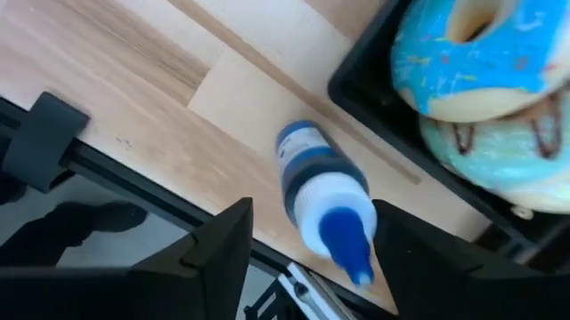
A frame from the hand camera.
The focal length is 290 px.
<question>Quick one: in the hand's frame, is the black tray at x=383, y=93 up or down from the tool line, and how far (mm)?</question>
<answer>up: 33mm</answer>
<question>What's the distance from the claw tips to the blue-capped bottle at x=322, y=200 (mm)?</question>
<answer>about 14mm</answer>
<question>9mm forward along the gripper axis — would that still leave it short of the blue-iced donuts at x=485, y=52?</question>
<answer>yes</answer>
<question>Camera view: the blue-iced donuts at x=485, y=52 left or right of the gripper?</question>
<answer>right</answer>
<question>Forward gap along the tool axis between gripper tips and the black tray at x=383, y=93 (mm)?</question>
<answer>about 81mm</answer>
<question>Tell me the sideways offset of the black tray at x=383, y=93 relative to the end effector. [mm]</question>
<answer>right: 47mm</answer>
